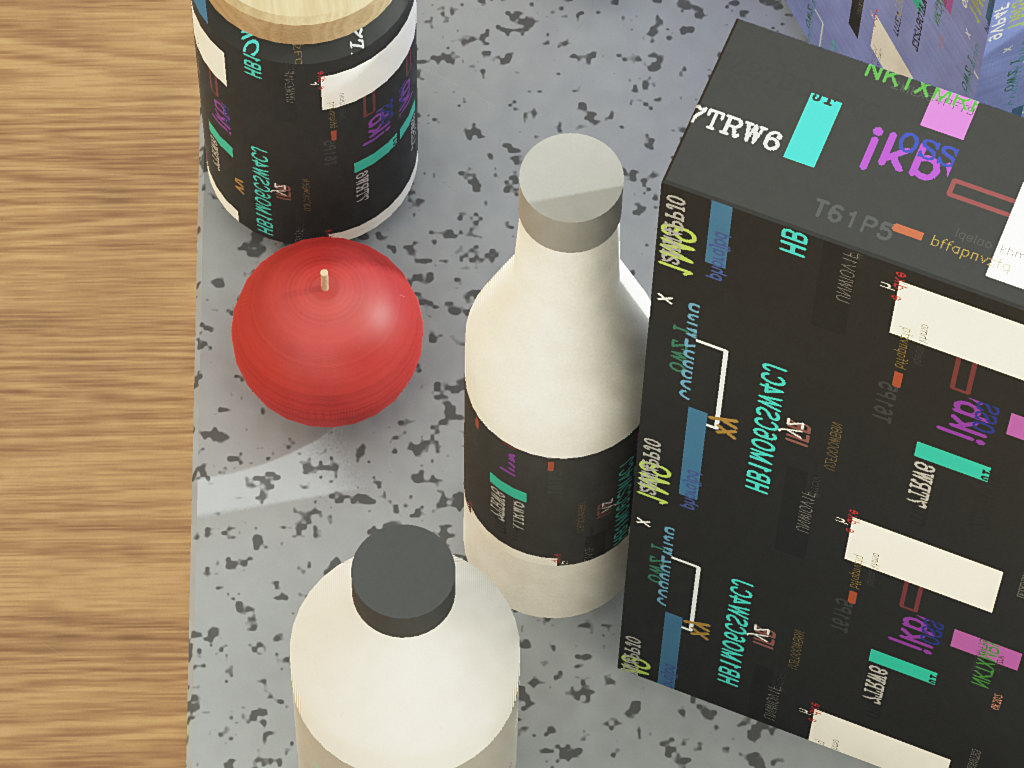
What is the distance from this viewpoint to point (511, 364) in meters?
1.20

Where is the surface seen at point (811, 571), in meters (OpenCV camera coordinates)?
(0.090, 0.057, 1.204)

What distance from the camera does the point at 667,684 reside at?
4.311 feet

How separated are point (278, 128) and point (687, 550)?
21.3cm

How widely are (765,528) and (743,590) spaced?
0.05 metres

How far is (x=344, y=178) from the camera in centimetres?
135.4

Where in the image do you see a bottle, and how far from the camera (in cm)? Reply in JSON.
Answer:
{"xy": [556, 391], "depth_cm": 119.8}

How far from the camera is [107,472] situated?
230.1 cm

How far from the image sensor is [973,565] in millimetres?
1160

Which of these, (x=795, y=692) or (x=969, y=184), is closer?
(x=969, y=184)

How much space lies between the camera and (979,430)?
1.09 meters

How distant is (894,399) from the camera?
43.19 inches

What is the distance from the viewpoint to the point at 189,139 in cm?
241.0

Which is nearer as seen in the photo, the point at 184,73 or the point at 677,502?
the point at 677,502

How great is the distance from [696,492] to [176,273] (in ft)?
3.96

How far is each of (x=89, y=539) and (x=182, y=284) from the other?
17.5 centimetres

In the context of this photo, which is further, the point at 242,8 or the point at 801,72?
the point at 242,8

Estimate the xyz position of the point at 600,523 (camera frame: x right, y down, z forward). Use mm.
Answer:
(28, 45, 1273)
